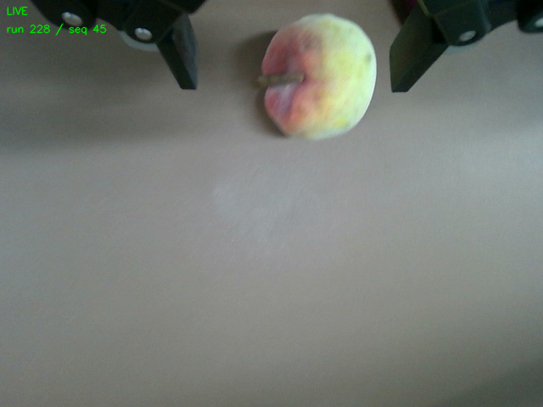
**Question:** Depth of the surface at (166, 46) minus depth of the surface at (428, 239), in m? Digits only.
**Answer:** -0.198

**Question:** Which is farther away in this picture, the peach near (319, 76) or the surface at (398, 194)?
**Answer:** surface at (398, 194)

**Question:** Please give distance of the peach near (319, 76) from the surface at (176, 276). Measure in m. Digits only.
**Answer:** 0.174

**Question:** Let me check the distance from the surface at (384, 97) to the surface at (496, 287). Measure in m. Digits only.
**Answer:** 0.235

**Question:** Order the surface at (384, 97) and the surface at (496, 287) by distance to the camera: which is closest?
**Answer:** surface at (384, 97)

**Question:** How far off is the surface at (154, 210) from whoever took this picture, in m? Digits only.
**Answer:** 0.240

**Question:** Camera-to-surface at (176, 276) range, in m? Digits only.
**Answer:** 0.249

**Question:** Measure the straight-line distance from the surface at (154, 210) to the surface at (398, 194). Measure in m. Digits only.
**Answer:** 0.210

